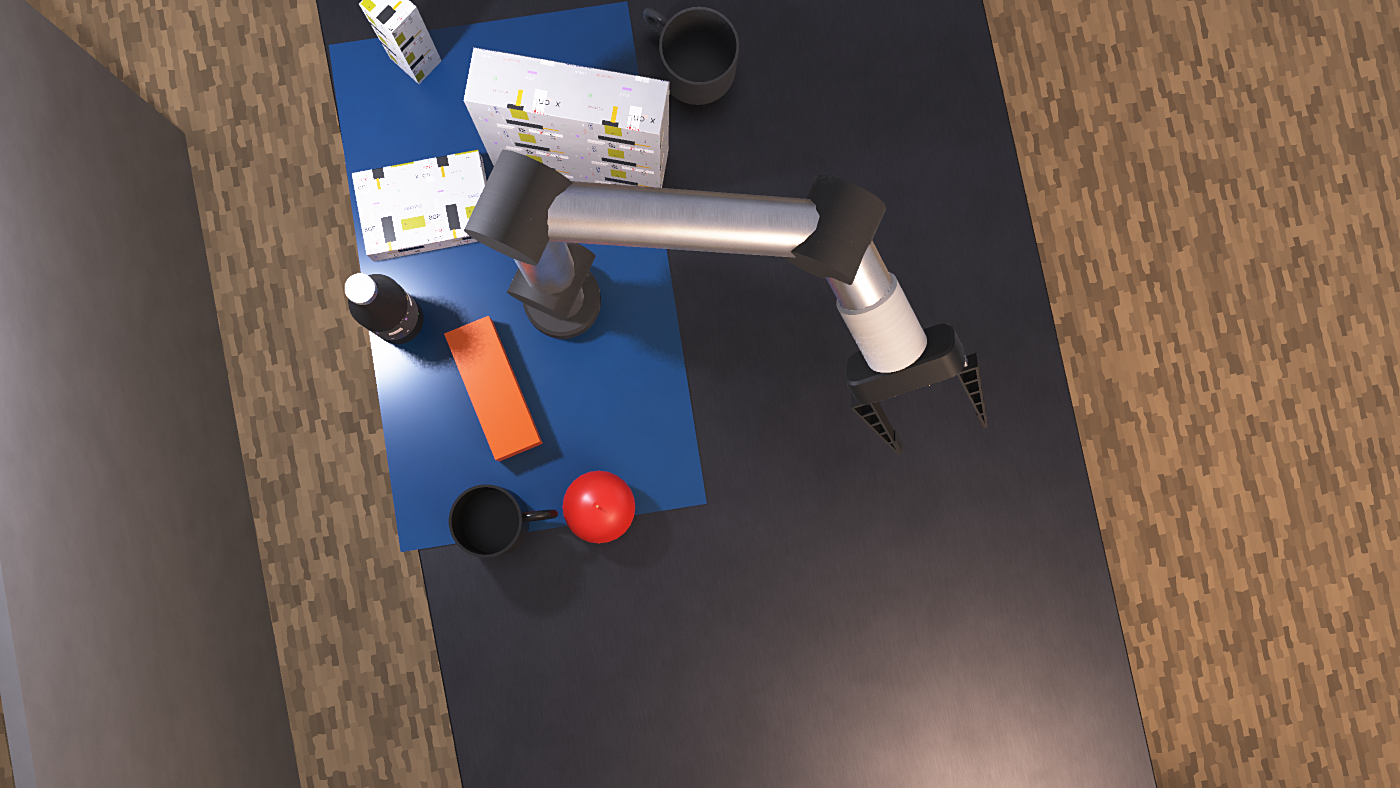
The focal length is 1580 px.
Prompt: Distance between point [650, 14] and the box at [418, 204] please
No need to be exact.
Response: 1 ft

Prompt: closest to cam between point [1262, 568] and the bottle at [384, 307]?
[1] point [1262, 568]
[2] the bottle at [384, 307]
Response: 2

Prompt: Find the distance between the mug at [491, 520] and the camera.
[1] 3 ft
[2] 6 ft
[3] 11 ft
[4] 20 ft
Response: 2

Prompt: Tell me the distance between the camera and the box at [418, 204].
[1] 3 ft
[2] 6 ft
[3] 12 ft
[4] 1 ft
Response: 2

